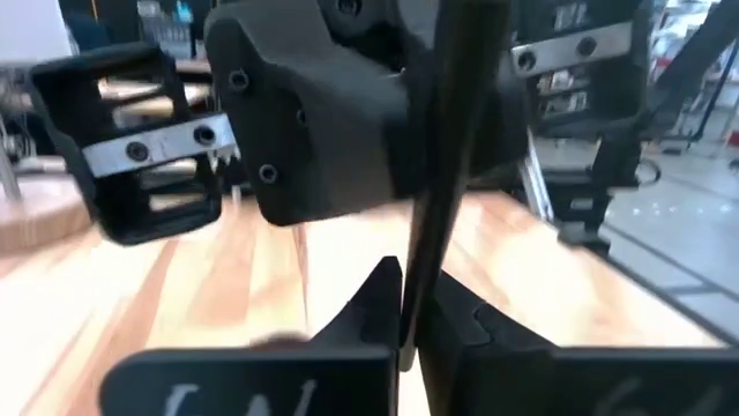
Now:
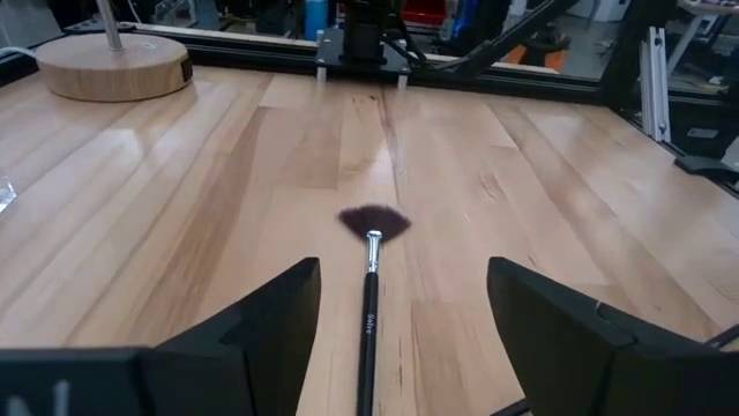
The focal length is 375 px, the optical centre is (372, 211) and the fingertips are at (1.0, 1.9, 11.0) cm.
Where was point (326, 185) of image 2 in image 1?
[233, 318]
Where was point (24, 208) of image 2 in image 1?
out of view
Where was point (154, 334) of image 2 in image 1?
out of view
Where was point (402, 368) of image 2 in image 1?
out of view
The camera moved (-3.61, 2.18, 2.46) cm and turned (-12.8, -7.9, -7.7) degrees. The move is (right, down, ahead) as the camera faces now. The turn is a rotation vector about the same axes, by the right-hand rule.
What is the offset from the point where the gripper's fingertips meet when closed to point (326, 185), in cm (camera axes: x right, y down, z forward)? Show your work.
Match in image 1: (233, 318)
Lens distortion: small
Without the rotation = (233, 318) rotated by (12.8, 7.9, 7.7) degrees = (286, 214)
Parallax in x = 286 - 326 = -40 px
Pixels from centre = 286 - 372 = -86 px
Depth = (focal length · move right - pixels from centre · move ahead) / parallax = (375 · (-3.61) - (-86) · 2.46) / (-40) = (-1353.75 - (-211.56)) / (-40) = -1142.19 / (-40) = 28.6 cm
Right of the camera = (x - centre x) · depth / focal length = (326 - 372) · 28.6 / 375 = -3.5 cm
Down from the camera = (y - centre y) · depth / focal length = (185 - 211) · 28.6 / 375 = -2.0 cm
Offset = (right, down, depth) - fingertips = (-3.5, -2.0, 28.6) - (1.0, 1.9, 11.0) = (-4.5, -3.9, 17.6) cm
Is that point where the fingertips would close? no
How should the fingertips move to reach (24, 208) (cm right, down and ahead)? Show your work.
Match in image 1: out of view, so can't triangulate
Depth ≈ 23.3 cm
Right of the camera ≈ -21.9 cm
Down from the camera ≈ -0.2 cm
Offset = (right, down, depth) - fingertips = (-21.9, -0.2, 23.3) - (1.0, 1.9, 11.0) = (-22.9, -2.1, 12.3) cm
Is that point where the fingertips would close? no
